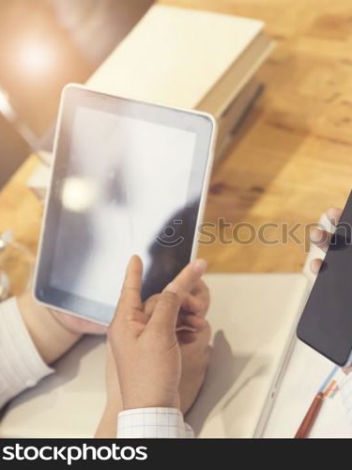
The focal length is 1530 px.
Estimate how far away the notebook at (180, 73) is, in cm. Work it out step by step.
Opposite edges: (131, 30), (254, 97)
Real size: about 14.7 cm
Size in the image = sqrt((254 - 131)^2 + (97 - 30)^2) = 140 px
Depth = focal length * real size / size in the image = 1530 * 14.7 / 140 = 160.7 cm
